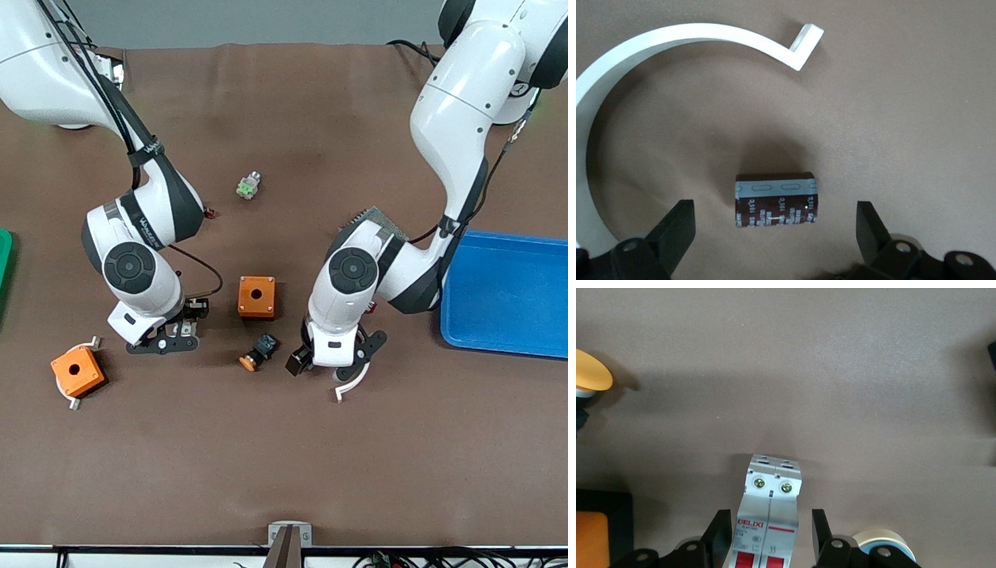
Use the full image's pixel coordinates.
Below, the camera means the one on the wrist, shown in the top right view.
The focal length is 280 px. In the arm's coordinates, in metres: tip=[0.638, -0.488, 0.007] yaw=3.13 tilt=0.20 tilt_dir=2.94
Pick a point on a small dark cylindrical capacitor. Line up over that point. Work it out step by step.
Small dark cylindrical capacitor: at (775, 199)
Going straight down, the gripper lands at: (775, 216)
Gap right in the picture ~ -0.002 m
Gap up in the picture ~ 0.020 m
Picture right, in the arm's axes = (cos(yaw), sin(yaw)) = (cos(3.13), sin(3.13)) = (-1.000, 0.012)
Picture up, in the arm's axes = (-sin(yaw), cos(yaw)) = (-0.012, -1.000)
Move = gap right * picture right + gap up * picture up = -0.002 * (-1.000, 0.012) + 0.020 * (-0.012, -1.000) = (0.002, -0.020) m
Target = tip + move = (0.638, -0.488) + (0.002, -0.020) = (0.640, -0.508) m
Length of the move = sqrt(0.002**2 + (-0.020)**2) = 0.02010 m
Lined up to begin with (within 0.02 m)? 0.02010 >= 0.02, so no
